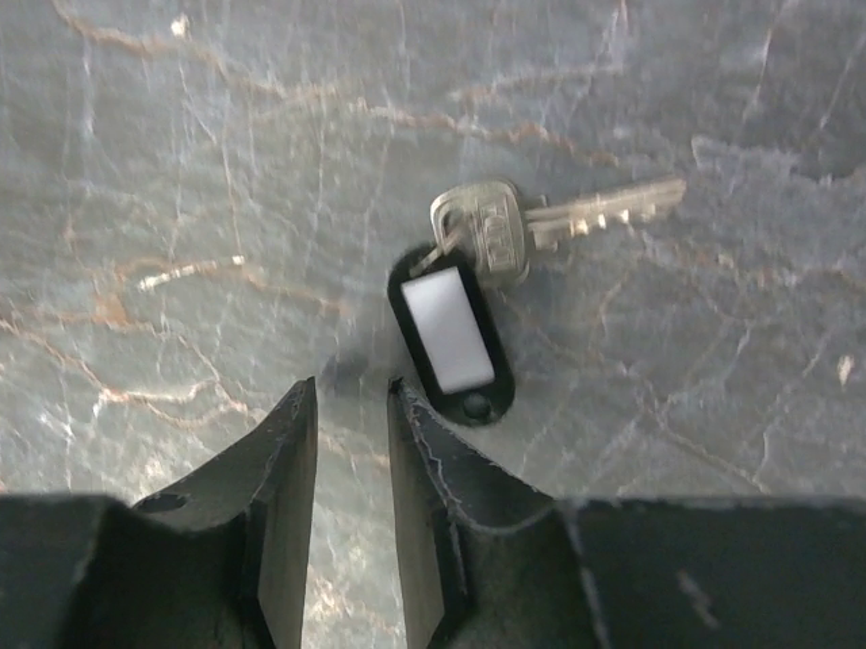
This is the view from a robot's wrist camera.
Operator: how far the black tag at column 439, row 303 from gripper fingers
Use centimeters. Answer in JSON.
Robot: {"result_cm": 3.2}
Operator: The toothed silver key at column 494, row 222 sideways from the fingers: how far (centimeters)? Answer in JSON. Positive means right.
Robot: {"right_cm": 3.3}
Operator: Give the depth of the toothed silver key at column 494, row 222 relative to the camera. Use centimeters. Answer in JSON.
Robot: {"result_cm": 13.3}
